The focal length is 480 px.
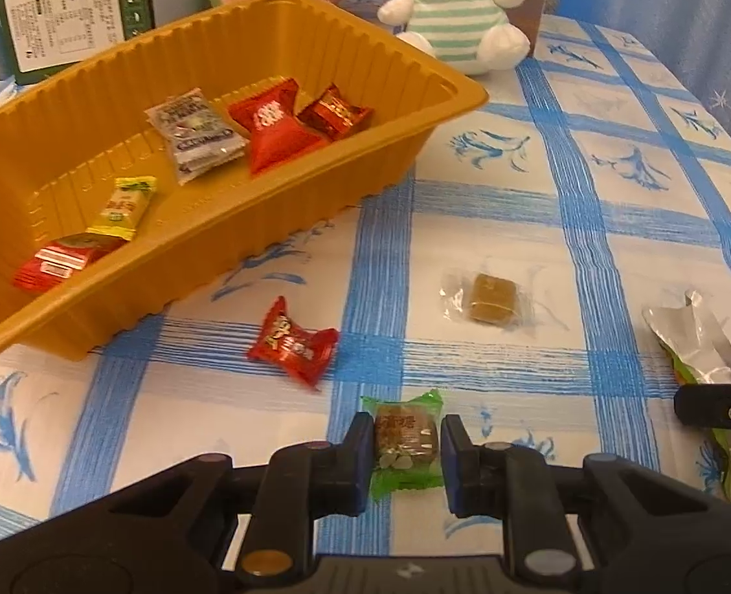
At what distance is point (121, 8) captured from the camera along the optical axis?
0.349 meters

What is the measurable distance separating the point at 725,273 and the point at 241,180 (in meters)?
0.308

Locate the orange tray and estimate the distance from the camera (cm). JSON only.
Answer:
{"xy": [305, 201], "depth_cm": 22.9}

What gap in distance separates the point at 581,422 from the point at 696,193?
22.5 centimetres

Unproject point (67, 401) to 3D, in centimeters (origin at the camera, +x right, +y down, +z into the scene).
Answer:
(-14.2, 4.8, 19.2)

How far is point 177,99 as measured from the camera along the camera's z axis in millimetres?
298

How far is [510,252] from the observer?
0.250m

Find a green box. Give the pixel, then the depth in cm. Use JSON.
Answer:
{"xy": [72, 21], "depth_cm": 35.4}

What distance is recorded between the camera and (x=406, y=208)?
269 millimetres

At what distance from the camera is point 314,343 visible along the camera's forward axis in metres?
0.199

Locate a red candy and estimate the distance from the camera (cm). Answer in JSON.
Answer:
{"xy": [291, 343], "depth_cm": 19.4}

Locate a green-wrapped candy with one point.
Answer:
(402,470)

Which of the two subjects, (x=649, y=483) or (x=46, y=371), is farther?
(x=46, y=371)

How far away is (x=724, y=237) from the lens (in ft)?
0.863

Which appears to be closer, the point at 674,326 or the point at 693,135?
the point at 674,326

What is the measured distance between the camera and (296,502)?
7.7 centimetres

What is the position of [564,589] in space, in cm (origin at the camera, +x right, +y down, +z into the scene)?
(2.6, 4.0, 5.2)

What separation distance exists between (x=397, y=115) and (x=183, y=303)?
16.1 cm

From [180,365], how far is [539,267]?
7.33 inches

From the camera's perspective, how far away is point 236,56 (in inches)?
12.70

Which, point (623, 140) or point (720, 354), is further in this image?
point (623, 140)
